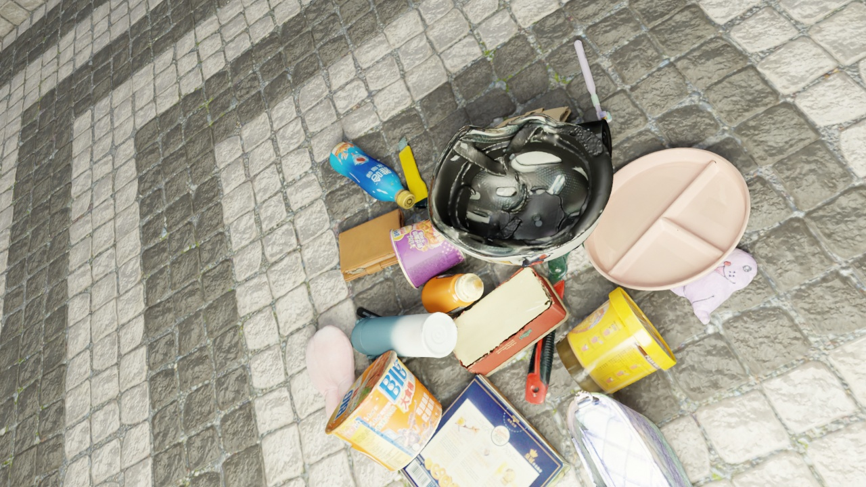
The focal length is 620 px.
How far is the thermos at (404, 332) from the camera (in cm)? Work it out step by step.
Opposite edges: (351, 335), (457, 335)
True span parallel to the image plane ≈ 16.5 cm
Apparent span = 457 - 351 = 106 px
Distance = focal length * true span / apparent span = 620 * 16.5 / 106 = 96.5 cm
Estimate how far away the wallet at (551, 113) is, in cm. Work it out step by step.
Opposite edges: (494, 126), (568, 119)
True span parallel to the image plane ≈ 12.4 cm
Apparent span = sqrt((568 - 494)^2 + (126 - 119)^2) = 74 px
Distance = focal length * true span / apparent span = 620 * 12.4 / 74 = 103.9 cm
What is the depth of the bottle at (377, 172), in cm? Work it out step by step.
Opposite edges: (332, 149), (414, 204)
True span parallel to the image plane ≈ 18.7 cm
Apparent span = sqrt((414 - 332)^2 + (204 - 149)^2) = 99 px
Distance = focal length * true span / apparent span = 620 * 18.7 / 99 = 117.1 cm
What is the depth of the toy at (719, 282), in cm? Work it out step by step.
Opposite edges: (693, 312), (752, 256)
True span parallel to the image plane ≈ 10.7 cm
Apparent span = sqrt((752 - 693)^2 + (312 - 256)^2) = 81 px
Distance = focal length * true span / apparent span = 620 * 10.7 / 81 = 81.9 cm
